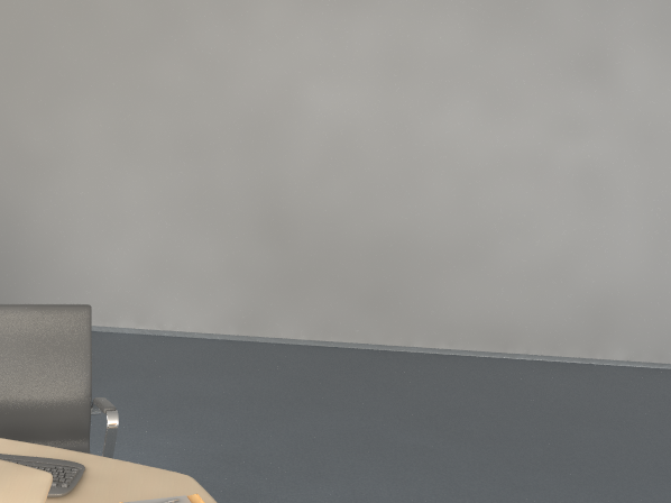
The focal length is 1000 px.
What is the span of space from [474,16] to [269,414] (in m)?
3.00

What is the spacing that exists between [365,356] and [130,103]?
236 centimetres

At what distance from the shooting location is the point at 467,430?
5798 millimetres

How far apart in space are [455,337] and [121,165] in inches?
105

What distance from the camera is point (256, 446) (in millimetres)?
5230

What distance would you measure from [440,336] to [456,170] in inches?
47.0

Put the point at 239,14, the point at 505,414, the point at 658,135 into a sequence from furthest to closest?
the point at 658,135
the point at 239,14
the point at 505,414

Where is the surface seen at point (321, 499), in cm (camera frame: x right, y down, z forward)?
(-7, 118, 470)

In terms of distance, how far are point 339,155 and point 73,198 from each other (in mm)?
1843

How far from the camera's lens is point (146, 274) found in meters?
6.88

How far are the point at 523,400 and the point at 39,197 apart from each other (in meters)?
3.48

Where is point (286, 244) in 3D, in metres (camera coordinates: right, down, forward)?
(-0.34, -0.05, 6.96)

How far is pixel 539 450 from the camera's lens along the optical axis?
18.4ft

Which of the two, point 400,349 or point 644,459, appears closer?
point 644,459

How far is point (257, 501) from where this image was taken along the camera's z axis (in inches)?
181

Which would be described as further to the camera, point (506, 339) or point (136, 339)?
point (506, 339)

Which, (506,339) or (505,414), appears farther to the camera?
(506,339)

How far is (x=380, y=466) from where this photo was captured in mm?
5157

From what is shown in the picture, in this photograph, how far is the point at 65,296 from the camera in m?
6.85

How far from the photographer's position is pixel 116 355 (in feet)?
21.1

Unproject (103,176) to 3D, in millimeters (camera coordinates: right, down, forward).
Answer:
(-1578, -511, 6708)

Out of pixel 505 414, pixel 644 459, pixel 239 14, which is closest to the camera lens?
pixel 644 459

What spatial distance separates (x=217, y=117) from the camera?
6.72 metres
